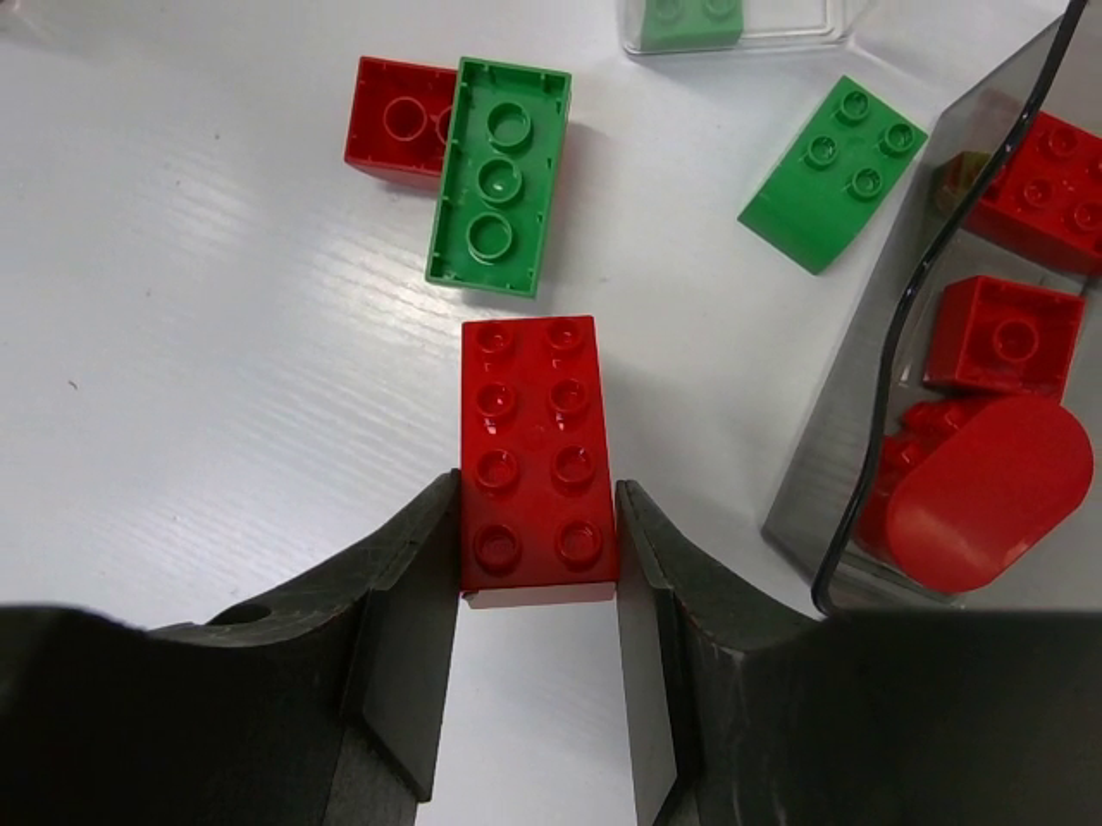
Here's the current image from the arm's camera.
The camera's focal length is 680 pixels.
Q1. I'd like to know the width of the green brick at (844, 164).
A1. 3.1 centimeters.

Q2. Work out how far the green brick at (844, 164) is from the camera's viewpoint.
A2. 19.9 centimeters.

